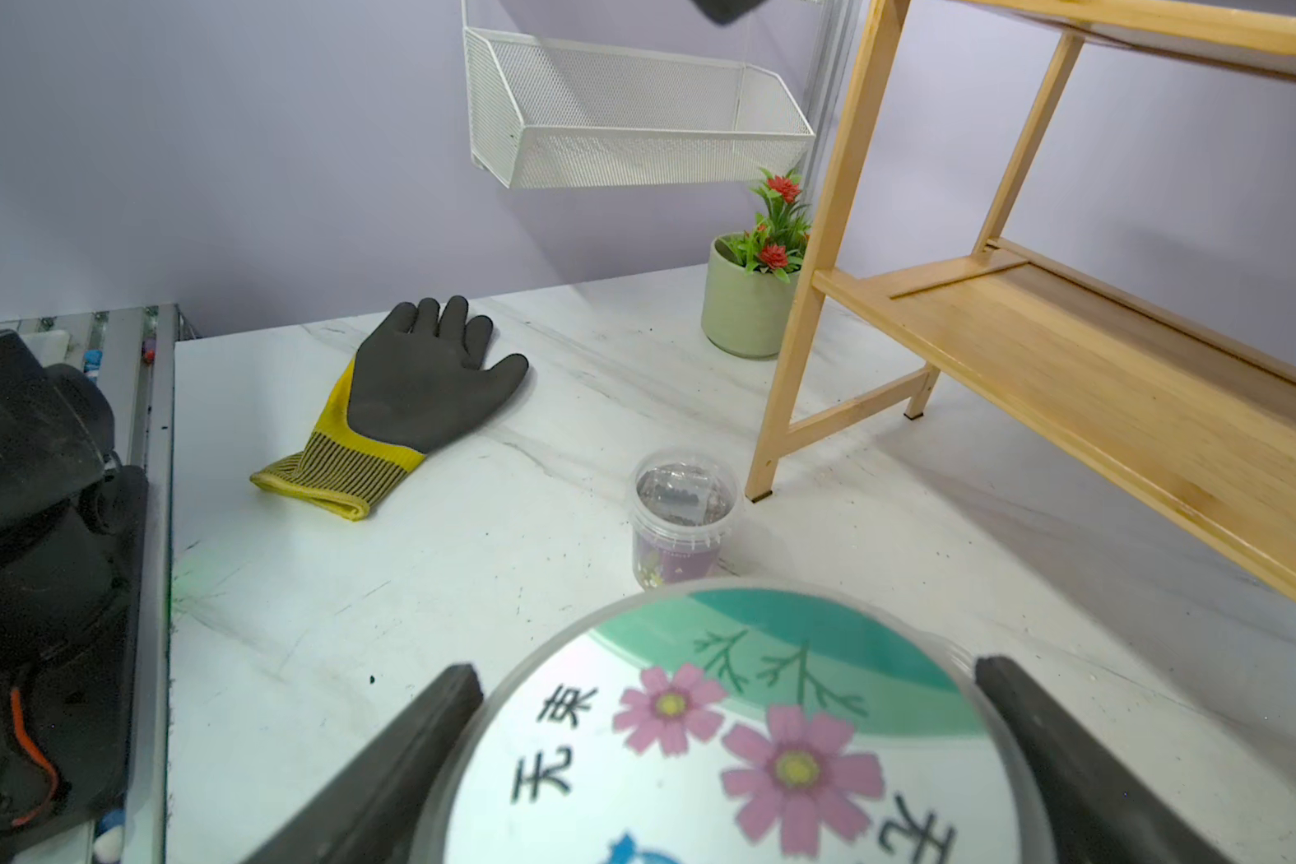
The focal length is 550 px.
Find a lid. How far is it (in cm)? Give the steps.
Position in the image: (731, 731)
Opposite edges: (469, 731), (1007, 731)
Size in pixels = 1007 − 469 = 538 px
Actual size ≈ 8.0 cm
Distance = focal length × actual size / size in pixels = 550 × 8.0 / 538 = 8.2 cm
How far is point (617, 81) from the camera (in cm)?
58.3
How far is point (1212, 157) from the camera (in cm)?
48.8
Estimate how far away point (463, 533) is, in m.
0.351
